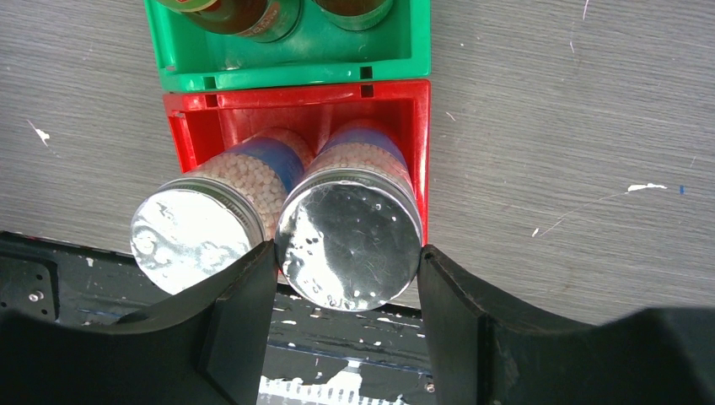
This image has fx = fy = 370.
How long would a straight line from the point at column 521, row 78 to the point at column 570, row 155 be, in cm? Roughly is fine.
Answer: Roughly 7 centimeters.
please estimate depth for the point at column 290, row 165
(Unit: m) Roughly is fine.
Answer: That's 0.23 meters.
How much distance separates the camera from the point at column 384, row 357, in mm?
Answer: 361 millimeters, roughly.
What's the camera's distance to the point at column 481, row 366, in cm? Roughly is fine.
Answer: It's 7 centimeters away.
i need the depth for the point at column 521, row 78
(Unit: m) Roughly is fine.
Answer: I'd estimate 0.27 meters.
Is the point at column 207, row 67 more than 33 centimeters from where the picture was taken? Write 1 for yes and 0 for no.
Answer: 0
